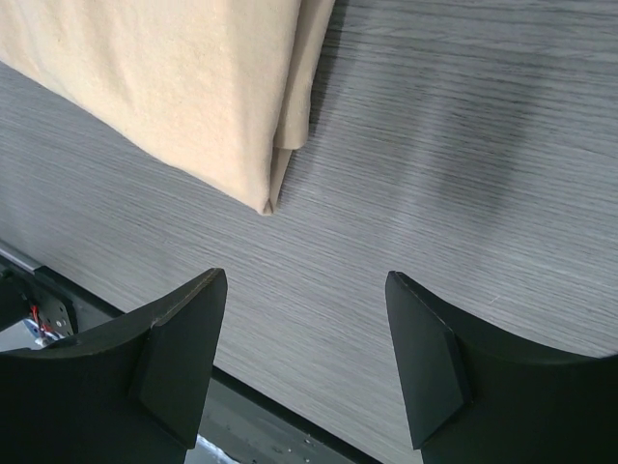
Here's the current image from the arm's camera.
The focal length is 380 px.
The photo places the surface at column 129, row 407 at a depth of 2.9 inches.
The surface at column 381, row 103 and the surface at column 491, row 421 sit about 5.6 inches from each other.
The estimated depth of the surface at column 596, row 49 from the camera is 5.1 inches.
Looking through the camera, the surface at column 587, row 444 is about 1.8 inches away.
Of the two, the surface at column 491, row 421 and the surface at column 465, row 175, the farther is the surface at column 465, row 175.
